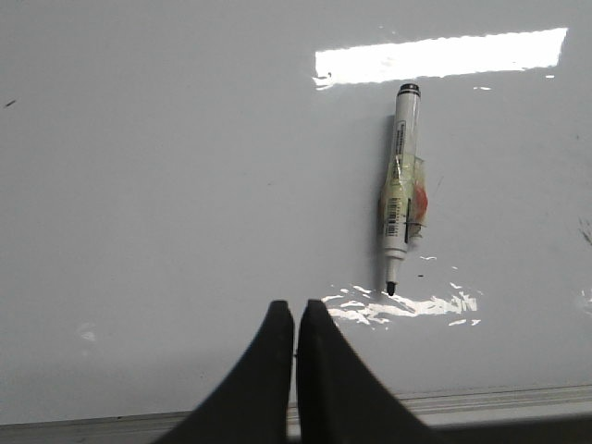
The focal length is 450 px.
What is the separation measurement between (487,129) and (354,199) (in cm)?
10.6

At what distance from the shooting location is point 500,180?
0.306 metres

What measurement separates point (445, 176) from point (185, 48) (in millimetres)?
203

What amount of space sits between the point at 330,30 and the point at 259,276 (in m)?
0.186

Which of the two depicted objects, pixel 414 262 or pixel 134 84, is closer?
pixel 414 262

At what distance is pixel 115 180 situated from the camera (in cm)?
29.7

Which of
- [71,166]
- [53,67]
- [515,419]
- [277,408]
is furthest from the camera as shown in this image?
[53,67]

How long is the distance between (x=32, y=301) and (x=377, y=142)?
23.8cm

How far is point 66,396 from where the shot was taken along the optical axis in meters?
0.264

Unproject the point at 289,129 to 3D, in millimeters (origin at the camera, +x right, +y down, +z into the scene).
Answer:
(-5, -50, 311)

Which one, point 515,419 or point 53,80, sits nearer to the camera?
point 515,419

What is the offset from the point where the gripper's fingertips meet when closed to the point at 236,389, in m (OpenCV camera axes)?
(-0.009, -0.003, -0.042)

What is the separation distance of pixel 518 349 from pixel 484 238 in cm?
6.9

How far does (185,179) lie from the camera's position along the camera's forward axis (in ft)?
0.981

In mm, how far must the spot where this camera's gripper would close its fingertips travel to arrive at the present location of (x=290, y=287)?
167

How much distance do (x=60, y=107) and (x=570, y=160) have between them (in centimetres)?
34.6

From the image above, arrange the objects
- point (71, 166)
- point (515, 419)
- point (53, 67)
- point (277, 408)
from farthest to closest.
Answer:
1. point (53, 67)
2. point (71, 166)
3. point (515, 419)
4. point (277, 408)

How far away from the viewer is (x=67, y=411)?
0.262m

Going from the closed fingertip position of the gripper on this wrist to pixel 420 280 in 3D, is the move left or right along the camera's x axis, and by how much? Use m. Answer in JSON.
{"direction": "right", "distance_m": 0.078}

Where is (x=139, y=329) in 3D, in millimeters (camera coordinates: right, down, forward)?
(-94, 75, 273)

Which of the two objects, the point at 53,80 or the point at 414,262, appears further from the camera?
the point at 53,80

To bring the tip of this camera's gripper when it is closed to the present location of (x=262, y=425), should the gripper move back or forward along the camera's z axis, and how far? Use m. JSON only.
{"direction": "back", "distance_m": 0.052}

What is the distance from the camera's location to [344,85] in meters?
0.322

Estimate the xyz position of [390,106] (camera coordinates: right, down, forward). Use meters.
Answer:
(0.066, -0.067, 0.318)

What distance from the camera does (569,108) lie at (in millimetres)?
320

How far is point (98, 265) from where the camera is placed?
0.926 feet

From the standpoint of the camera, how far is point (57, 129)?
307 millimetres
